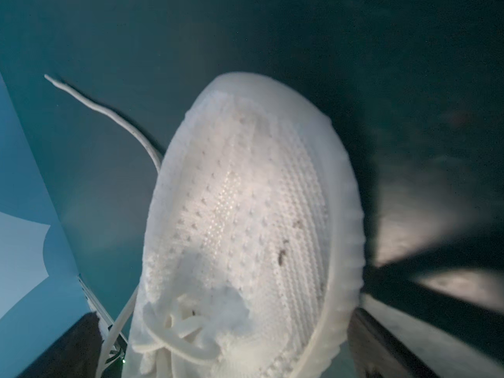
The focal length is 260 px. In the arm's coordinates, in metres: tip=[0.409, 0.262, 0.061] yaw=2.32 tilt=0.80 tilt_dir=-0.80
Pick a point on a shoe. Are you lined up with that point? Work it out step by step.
Shoe: pixel (246, 294)
Where the gripper would land if it went straight down: (226, 316)
Gap right in the picture ≈ 0.005 m
Gap up in the picture ≈ 0.011 m
Picture right, in the arm's axes = (cos(yaw), sin(yaw)) = (cos(2.32), sin(2.32)) = (-0.681, 0.732)
Picture up, in the arm's axes = (-sin(yaw), cos(yaw)) = (-0.732, -0.681)
Move = gap right × picture right + gap up × picture up = 0.005 × (-0.681, 0.732) + 0.011 × (-0.732, -0.681) = (-0.011, -0.004) m
New position = tip + move = (0.409, 0.262) + (-0.011, -0.004) = (0.398, 0.258) m
Length of the move = √((-0.011)² + (-0.004)²) = 0.012 m
Lined up (within 0.02 m)? 0.012 < 0.02, so yes
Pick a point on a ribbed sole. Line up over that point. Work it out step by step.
Ribbed sole: pixel (272, 94)
Where the gripper would land if it went straight down: (226, 316)
Gap right in the picture ≈ -0.006 m, after correcting for the viewing angle (in raw pixels, the point is right of the landing spot)
Gap up in the picture ≈ 0.071 m
Picture right, in the arm's axes = (cos(yaw), sin(yaw)) = (cos(2.32), sin(2.32)) = (-0.681, 0.732)
Picture up, in the arm's axes = (-sin(yaw), cos(yaw)) = (-0.732, -0.681)
Move = gap right × picture right + gap up × picture up = -0.006 × (-0.681, 0.732) + 0.071 × (-0.732, -0.681) = (-0.048, -0.053) m
New position = tip + move = (0.409, 0.262) + (-0.048, -0.053) = (0.361, 0.209) m
Length of the move = √((-0.048)² + (-0.053)²) = 0.072 m
Lined up before moving (within 0.02 m)? 0.072 ≥ 0.02, so no
